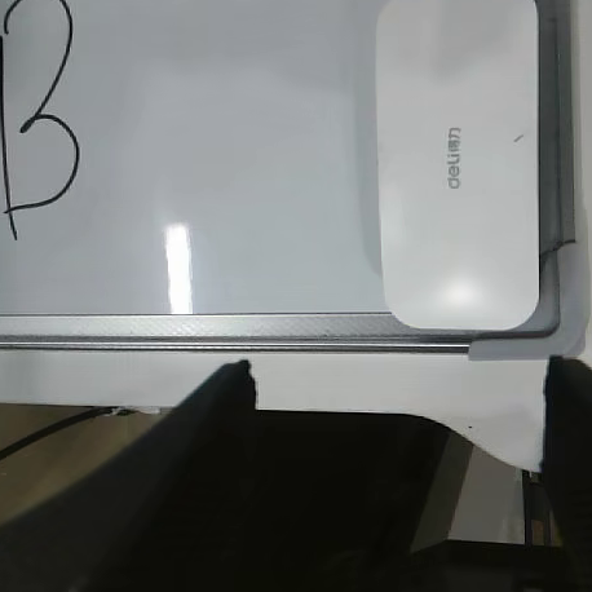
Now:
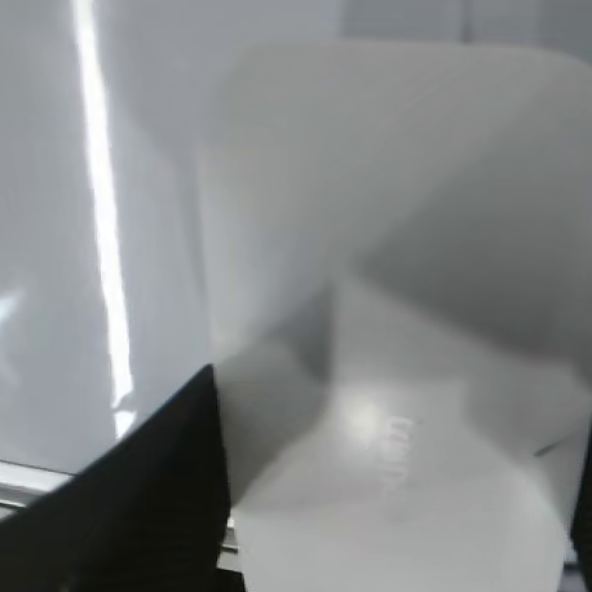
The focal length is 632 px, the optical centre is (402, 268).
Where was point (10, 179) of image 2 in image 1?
[141, 95]
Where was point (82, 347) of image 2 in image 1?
[177, 207]
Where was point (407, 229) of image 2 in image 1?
out of view
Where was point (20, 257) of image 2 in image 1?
[142, 148]
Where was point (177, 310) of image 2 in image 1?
[237, 163]
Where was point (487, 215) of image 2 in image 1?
out of view
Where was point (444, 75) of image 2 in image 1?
out of view
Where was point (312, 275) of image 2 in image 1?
out of view
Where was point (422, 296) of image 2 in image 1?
out of view
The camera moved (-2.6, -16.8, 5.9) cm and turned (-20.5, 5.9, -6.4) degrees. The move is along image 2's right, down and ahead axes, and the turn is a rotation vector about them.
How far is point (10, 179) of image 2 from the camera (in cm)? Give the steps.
In image 1: (141, 95)
Lens distortion: small
Without the rotation = (141, 95) rotated by (20.5, -5.9, 6.4) degrees = (38, -251)
Parallax in y = -251 − 179 = -430 px
Pixels from centre = -251 − 268 = -519 px
Depth = (focal length × move down − pixels from centre × move ahead) / parallax = (632 × (-16.8) − (-519) × 5.9) / (-430) = (-10617.6 − (-3062.1)) / (-430) = -7555.5 / (-430) = 17.6 cm
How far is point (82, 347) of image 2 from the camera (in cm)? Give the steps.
In image 1: (177, 207)
Lens distortion: small
Without the rotation = (177, 207) rotated by (20.5, -5.9, 6.4) degrees = (92, -84)
Parallax in y = -84 − 347 = -431 px
Pixels from centre = -84 − 268 = -352 px
Depth = (focal length × move down − pixels from centre × move ahead) / parallax = (632 × (-16.8) − (-352) × 5.9) / (-431) = (-10617.6 − (-2076.8)) / (-431) = -8540.8 / (-431) = 19.8 cm
